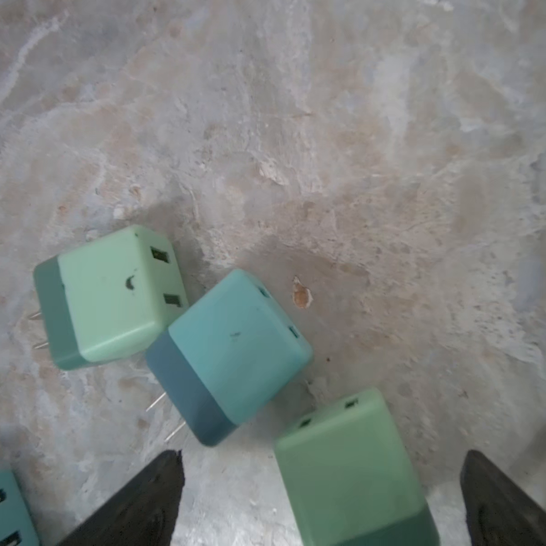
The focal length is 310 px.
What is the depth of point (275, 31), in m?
0.138
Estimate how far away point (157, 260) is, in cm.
11.9
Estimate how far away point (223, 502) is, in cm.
12.7
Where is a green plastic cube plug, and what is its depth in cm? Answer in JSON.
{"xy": [346, 472], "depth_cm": 9.6}
